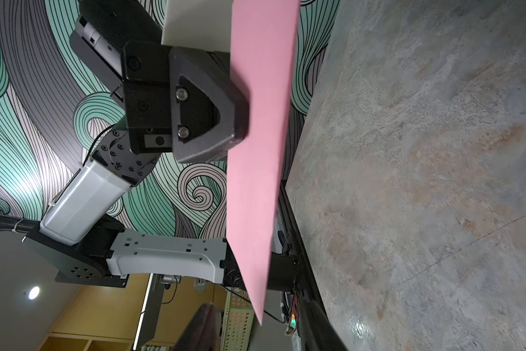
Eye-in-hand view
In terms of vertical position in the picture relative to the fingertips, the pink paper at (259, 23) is further up.
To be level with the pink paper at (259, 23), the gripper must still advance 32 millimetres.
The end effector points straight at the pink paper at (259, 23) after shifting 1 millimetre to the right and 98 millimetres up.
